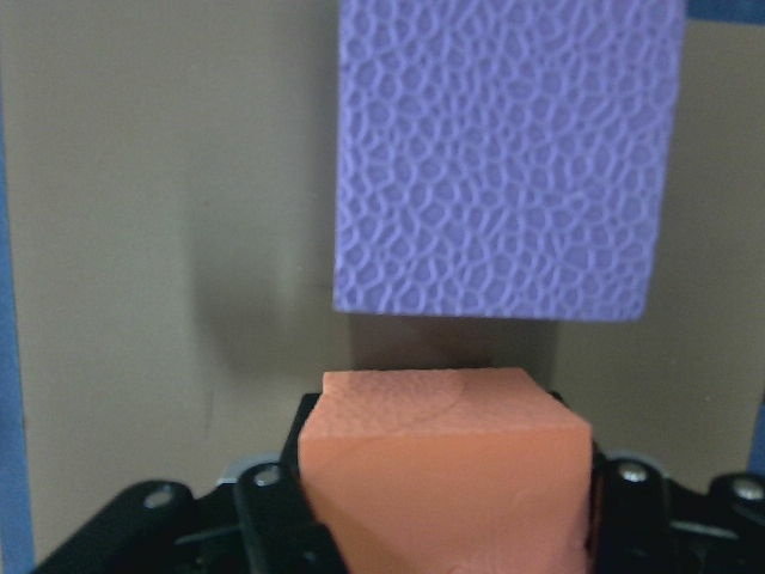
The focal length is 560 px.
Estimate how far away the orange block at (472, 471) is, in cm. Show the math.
Actual size ≈ 5.9 cm
Endpoints: (301, 471), (589, 471)
Apparent size = 589 − 301 = 288 px
Distance from the camera = focal length × actual size / apparent size = 560 × 5.9 / 288 = 11.5 cm
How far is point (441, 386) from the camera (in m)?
0.148
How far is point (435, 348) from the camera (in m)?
0.173
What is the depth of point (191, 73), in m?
0.152
